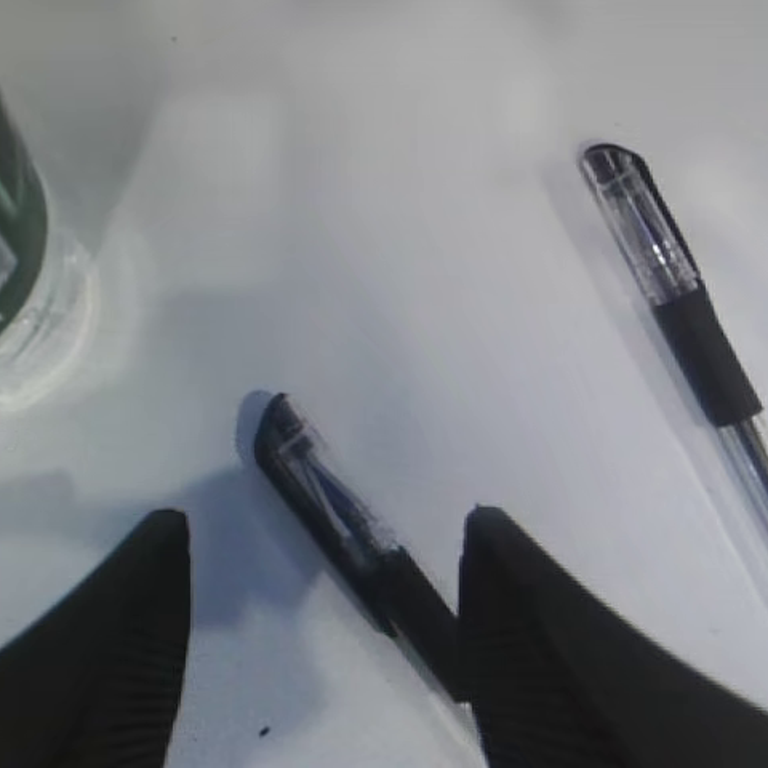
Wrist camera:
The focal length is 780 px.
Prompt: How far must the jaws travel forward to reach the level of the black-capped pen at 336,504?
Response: 3.4 centimetres from the fingertips.

